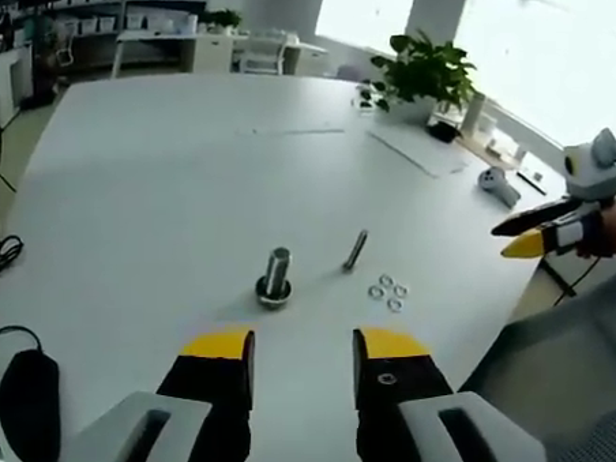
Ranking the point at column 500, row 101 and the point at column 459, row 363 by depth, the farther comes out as the point at column 500, row 101.
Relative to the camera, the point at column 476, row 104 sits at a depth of 107.9cm.
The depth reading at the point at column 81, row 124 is 47.7cm.
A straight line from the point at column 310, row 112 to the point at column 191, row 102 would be 34.3cm long.
